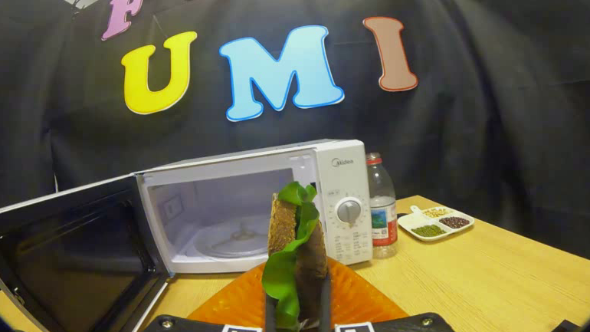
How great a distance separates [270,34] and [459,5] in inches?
27.10

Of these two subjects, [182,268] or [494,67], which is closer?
[182,268]

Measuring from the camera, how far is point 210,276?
0.431 meters

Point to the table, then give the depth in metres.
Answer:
(490,274), 0.274 metres

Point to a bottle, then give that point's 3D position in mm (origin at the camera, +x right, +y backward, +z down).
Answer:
(380, 205), at (146, -409, 79)

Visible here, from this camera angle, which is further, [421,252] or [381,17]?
[381,17]

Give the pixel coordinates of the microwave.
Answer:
(252, 205)

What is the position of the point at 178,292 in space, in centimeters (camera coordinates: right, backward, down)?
(-21.3, -36.7, 26.4)

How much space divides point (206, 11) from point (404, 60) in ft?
2.313

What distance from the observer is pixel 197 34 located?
689 mm

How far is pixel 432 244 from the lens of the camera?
16.52 inches

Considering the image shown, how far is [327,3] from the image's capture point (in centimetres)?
66.5

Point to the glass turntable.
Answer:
[230, 241]

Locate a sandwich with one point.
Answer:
(299, 243)

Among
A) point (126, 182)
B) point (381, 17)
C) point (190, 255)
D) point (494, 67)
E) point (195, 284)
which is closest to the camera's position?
point (126, 182)

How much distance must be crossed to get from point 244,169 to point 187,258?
0.244 meters

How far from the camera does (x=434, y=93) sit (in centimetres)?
69.1

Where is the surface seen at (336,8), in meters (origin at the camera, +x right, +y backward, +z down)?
(0.136, -0.665, -0.596)

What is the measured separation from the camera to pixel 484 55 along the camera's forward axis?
55.4cm

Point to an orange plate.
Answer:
[360, 298]

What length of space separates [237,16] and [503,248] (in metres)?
1.013

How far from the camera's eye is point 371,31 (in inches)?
26.33

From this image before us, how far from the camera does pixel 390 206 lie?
413mm
